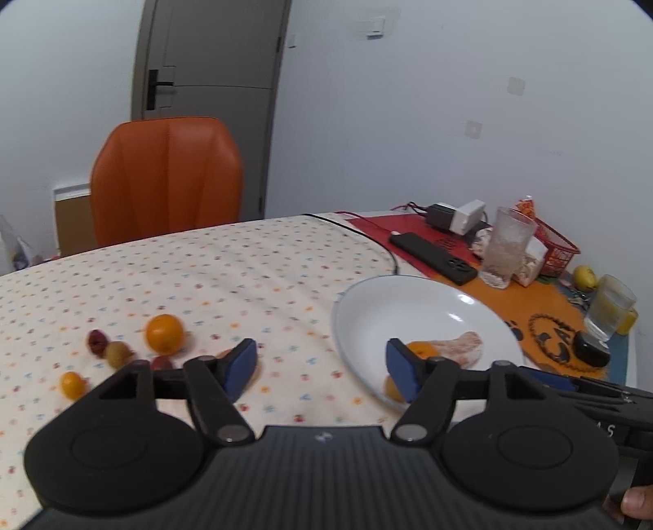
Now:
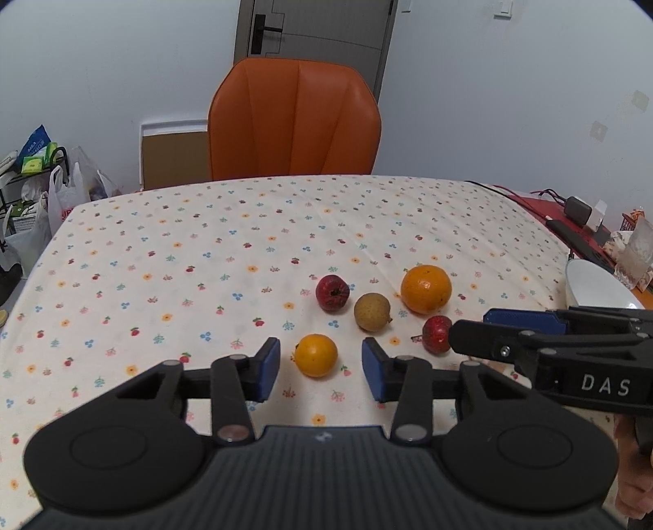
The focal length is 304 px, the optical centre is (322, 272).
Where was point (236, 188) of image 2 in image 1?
[76, 261]
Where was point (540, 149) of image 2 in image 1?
[417, 162]
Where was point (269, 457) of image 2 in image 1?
on the gripper
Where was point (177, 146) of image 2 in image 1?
[86, 208]
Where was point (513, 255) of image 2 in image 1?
[307, 285]
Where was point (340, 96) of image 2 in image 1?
[205, 149]
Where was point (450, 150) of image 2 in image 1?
[335, 179]
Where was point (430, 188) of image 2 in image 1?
[246, 232]
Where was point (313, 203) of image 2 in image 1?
[124, 268]
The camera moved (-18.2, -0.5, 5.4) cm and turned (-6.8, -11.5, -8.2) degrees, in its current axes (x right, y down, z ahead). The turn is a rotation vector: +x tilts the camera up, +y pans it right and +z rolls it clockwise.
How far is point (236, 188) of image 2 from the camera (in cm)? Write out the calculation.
Same point in image 1: (76, 261)
Lens distortion: too large to triangulate
Estimated depth ≈ 35.6 cm
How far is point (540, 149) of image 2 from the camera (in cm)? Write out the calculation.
Same point in image 1: (417, 162)
Lens distortion: too large to triangulate
Estimated depth ≈ 79.3 cm
